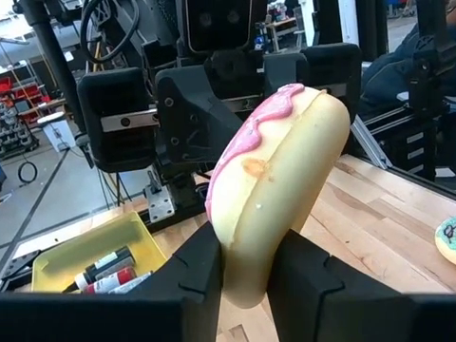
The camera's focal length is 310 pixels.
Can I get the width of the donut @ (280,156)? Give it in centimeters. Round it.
3 cm or so.

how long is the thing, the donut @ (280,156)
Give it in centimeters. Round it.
Roughly 6 cm.

